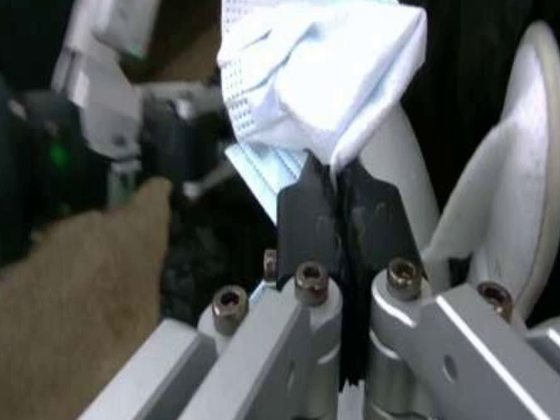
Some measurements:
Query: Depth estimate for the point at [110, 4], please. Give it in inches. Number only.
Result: 7.9
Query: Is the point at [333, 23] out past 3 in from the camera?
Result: Yes
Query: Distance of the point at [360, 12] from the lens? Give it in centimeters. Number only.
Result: 13.4
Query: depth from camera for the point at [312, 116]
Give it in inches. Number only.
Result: 5.3
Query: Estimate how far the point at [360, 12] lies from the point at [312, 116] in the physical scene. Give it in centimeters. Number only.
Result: 3.1
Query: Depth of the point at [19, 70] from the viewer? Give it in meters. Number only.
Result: 0.613
